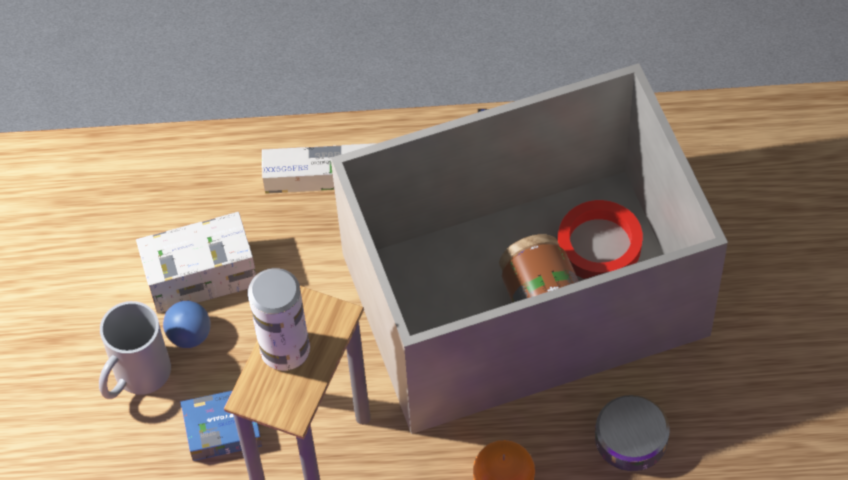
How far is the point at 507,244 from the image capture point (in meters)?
2.61

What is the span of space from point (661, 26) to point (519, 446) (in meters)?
1.56

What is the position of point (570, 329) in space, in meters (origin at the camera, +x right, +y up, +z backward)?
(0.166, -0.101, -2.397)

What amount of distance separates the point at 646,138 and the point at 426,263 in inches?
12.34

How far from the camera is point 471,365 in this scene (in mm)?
2388

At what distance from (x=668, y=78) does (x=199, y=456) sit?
61.07 inches

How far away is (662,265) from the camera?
234.3 centimetres

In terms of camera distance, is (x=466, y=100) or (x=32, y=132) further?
(x=466, y=100)

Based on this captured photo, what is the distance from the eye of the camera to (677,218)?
8.149 ft

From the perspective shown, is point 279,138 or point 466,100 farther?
point 466,100

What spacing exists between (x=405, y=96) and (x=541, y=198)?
113.5cm

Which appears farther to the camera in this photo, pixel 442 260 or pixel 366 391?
pixel 442 260

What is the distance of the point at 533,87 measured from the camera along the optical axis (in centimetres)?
374.5

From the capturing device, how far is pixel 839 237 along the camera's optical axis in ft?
8.54

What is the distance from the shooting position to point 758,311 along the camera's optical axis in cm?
255.4

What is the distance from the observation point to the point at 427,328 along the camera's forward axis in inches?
100.49

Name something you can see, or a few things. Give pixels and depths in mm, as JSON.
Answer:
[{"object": "can", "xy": [279, 319], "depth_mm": 2150}, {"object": "mug", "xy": [133, 350], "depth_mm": 2432}]

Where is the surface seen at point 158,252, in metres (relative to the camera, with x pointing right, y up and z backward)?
(-0.318, -0.015, -2.538)
